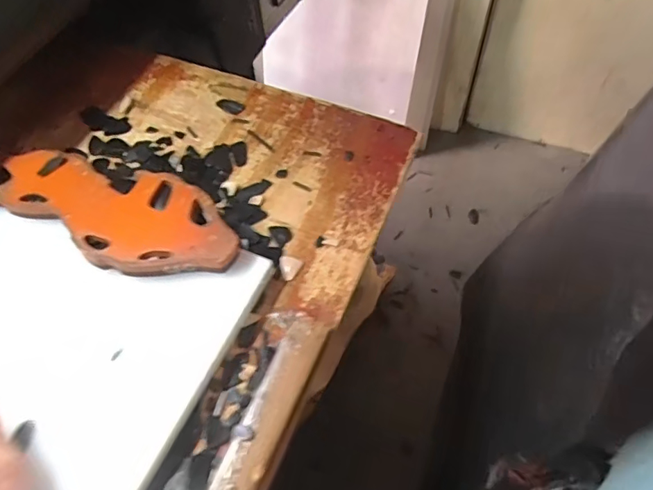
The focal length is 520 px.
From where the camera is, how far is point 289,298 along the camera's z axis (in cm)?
51.9

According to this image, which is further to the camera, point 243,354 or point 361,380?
point 361,380

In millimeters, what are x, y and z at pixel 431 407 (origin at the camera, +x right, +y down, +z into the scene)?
(261, 405, 1309)

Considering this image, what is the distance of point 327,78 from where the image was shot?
1726 mm

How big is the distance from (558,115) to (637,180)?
31.51 inches

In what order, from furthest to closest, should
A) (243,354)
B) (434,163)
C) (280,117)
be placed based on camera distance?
(434,163) → (280,117) → (243,354)

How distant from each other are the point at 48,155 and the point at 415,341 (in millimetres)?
1071

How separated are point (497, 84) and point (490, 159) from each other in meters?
0.231

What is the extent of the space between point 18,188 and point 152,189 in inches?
5.69

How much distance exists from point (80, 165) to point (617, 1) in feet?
4.420

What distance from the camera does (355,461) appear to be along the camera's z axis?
126.0cm

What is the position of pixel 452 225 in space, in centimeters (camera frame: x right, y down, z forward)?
(38.5, -6.1, 162.6)

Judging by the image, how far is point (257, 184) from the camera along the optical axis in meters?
0.592

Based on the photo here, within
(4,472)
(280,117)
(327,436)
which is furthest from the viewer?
(327,436)

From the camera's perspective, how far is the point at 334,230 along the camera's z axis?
560mm

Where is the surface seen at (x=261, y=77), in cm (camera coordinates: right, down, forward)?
(-22.9, -58.6, 180.3)

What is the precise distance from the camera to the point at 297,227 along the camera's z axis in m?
0.563

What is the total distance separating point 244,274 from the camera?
0.504m

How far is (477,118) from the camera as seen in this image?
1.752 metres

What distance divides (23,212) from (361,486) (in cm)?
101.8

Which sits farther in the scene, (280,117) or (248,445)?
(280,117)

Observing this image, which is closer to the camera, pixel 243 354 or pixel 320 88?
pixel 243 354

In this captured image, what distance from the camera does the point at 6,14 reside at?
0.669m
